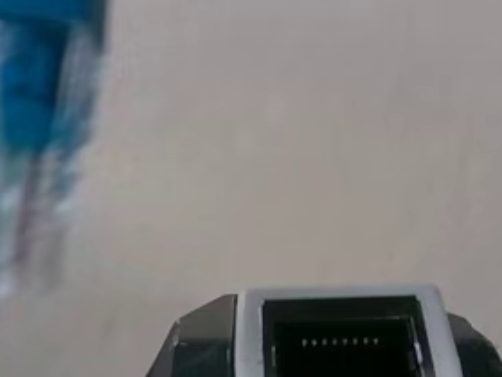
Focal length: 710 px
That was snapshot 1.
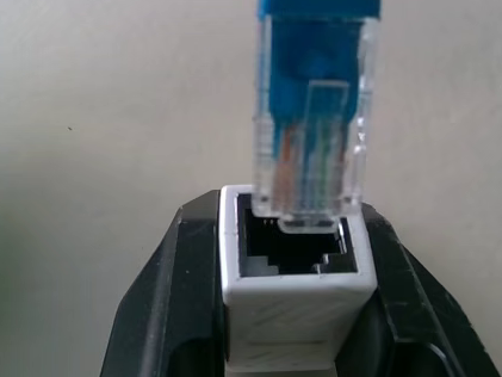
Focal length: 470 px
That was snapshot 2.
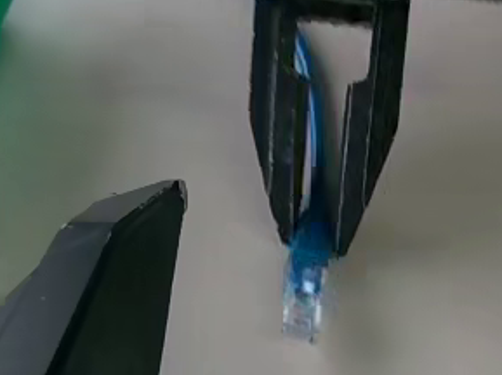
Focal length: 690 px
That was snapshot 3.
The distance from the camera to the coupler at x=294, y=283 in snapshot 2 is 66 millimetres.
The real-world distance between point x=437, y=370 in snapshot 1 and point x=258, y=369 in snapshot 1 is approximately 18 millimetres.
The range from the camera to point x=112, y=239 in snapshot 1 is 130 millimetres.
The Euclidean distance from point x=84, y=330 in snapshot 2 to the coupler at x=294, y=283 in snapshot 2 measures 47 millimetres.
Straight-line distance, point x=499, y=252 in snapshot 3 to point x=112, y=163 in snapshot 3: 129 millimetres.
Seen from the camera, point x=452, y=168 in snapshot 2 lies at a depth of 108 millimetres.
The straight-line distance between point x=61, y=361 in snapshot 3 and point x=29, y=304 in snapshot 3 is 8 millimetres.
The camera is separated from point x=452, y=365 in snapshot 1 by 69 millimetres.
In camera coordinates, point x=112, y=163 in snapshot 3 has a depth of 238 millimetres.
